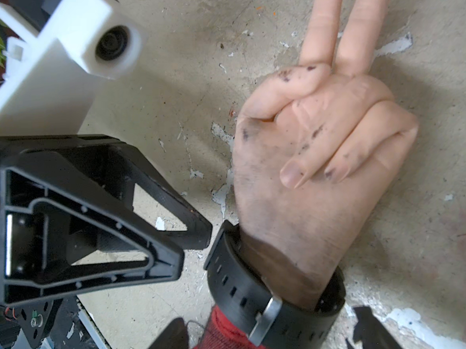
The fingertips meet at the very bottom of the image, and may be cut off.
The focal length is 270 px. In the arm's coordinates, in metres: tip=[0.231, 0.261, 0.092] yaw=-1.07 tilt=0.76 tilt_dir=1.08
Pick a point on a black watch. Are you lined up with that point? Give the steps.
Black watch: at (277, 325)
Where the gripper would land if lowered straight down: (295, 316)
Gap right in the picture ≈ -0.006 m
Gap up in the picture ≈ -0.003 m
Picture right, in the arm's axes = (cos(yaw), sin(yaw)) = (cos(-1.07), sin(-1.07)) = (0.480, -0.877)
Picture up, in the arm's axes = (-sin(yaw), cos(yaw)) = (0.877, 0.480)
Move = gap right · picture right + gap up · picture up = -0.006 · (0.480, -0.877) + (-0.003) · (0.877, 0.480) = (-0.006, 0.004) m
Target = tip + move = (0.231, 0.261) + (-0.006, 0.004) = (0.225, 0.265) m
Distance to move = √((-0.006)² + 0.004²) = 0.007 m
Lined up (within 0.02 m)? 0.007 < 0.02, so yes
